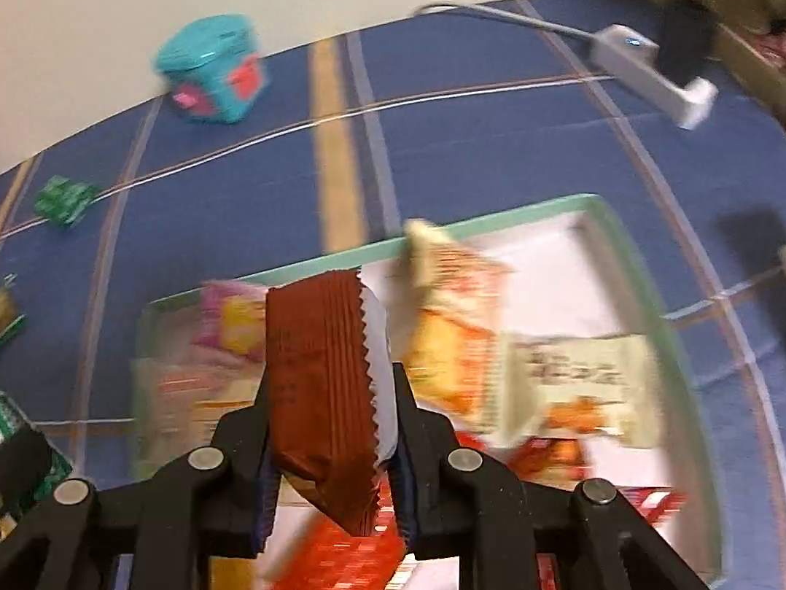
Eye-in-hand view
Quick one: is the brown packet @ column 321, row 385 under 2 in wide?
yes
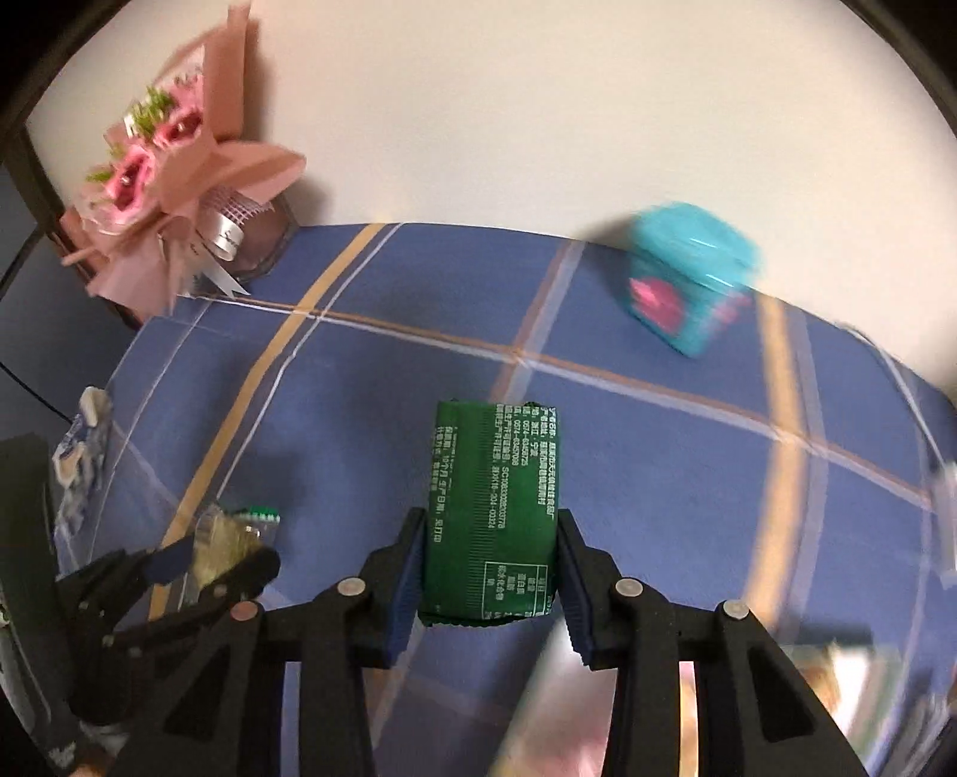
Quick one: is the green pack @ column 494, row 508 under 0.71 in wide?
no
